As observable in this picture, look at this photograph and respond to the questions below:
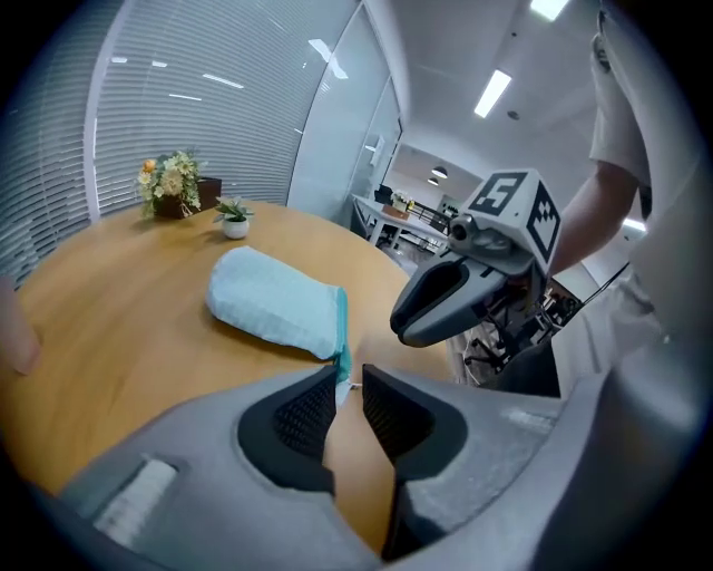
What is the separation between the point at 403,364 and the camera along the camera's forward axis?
217mm

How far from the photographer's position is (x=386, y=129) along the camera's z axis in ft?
6.808

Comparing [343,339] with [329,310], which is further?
[329,310]

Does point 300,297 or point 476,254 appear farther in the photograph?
point 300,297

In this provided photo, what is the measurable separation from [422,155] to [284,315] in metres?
4.894

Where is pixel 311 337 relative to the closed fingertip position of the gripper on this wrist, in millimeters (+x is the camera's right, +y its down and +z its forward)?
(-52, 6, 67)

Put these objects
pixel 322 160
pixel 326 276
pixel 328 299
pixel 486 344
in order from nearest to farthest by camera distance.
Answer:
pixel 328 299, pixel 326 276, pixel 322 160, pixel 486 344

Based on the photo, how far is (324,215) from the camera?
1.835 m

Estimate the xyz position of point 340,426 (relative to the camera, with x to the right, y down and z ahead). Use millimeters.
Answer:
(-11, 136, 131)

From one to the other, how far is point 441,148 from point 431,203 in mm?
1862

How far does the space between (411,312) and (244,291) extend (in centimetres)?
18.4

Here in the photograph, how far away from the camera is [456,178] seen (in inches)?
148.90

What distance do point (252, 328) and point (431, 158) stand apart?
490.2 centimetres

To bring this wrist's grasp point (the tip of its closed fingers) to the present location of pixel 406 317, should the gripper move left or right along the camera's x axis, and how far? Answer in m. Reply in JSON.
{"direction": "right", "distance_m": 0.047}

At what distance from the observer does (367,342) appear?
0.230 m

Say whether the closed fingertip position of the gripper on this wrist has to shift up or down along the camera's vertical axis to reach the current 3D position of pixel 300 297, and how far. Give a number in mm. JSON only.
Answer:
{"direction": "up", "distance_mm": 35}

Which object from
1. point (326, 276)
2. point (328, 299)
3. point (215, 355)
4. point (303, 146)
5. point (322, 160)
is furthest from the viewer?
point (322, 160)

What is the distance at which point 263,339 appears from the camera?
7.02 inches

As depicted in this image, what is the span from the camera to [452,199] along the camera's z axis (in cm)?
428.3

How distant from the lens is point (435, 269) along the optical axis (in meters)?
0.175

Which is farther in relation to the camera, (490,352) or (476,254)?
(490,352)

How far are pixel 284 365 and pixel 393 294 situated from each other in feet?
0.879

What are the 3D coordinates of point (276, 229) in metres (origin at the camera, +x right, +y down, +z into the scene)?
(-0.219, -0.158, 0.456)

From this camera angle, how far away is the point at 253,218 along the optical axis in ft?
1.569

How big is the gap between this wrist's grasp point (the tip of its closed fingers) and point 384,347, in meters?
0.135

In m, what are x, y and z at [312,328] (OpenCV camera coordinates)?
(-0.045, 0.052, 0.185)

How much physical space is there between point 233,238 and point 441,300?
0.413 m
